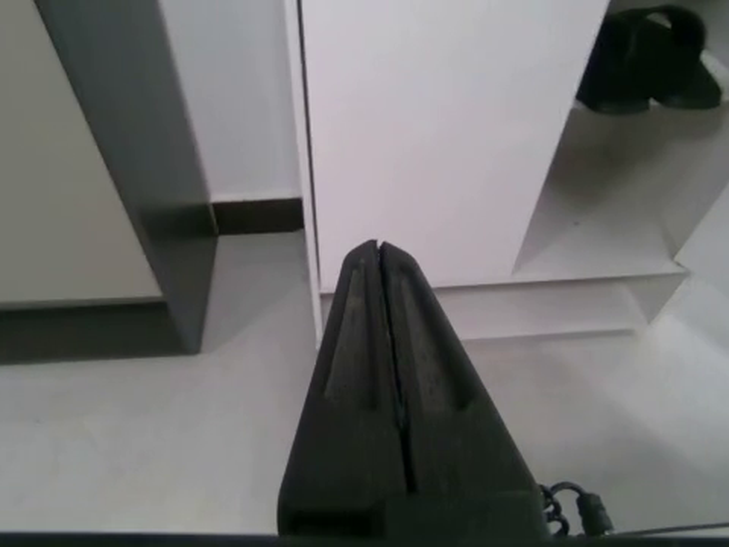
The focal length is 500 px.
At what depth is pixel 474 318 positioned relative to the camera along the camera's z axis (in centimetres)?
80.3

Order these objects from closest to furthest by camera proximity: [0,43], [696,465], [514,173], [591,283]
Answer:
[0,43], [514,173], [696,465], [591,283]

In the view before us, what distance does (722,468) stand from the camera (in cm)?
68.5

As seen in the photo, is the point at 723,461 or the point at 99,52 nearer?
the point at 99,52

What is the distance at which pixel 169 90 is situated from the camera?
0.68 meters

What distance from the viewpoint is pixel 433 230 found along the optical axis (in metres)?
0.61

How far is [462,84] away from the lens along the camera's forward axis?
1.556ft

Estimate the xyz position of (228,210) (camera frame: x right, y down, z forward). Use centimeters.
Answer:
(-25.2, -11.6, 90.9)

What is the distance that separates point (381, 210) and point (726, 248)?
452 millimetres

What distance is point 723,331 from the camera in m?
0.83

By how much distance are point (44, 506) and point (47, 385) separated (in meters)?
0.18

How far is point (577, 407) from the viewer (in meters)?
0.74

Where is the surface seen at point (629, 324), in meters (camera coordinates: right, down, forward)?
(0.420, 0.081, 0.812)

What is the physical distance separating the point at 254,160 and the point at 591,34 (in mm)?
555

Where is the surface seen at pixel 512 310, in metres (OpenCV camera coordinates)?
(0.235, 0.060, 0.812)

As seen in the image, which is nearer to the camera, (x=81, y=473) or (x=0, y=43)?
(x=0, y=43)

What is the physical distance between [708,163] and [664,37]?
17.0 centimetres

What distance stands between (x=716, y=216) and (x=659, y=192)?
5.05 inches

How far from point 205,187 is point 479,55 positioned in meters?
0.56

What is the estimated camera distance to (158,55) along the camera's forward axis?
0.64 meters

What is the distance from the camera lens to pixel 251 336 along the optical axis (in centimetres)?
79.8

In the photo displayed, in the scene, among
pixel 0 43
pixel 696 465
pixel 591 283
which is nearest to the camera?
pixel 0 43
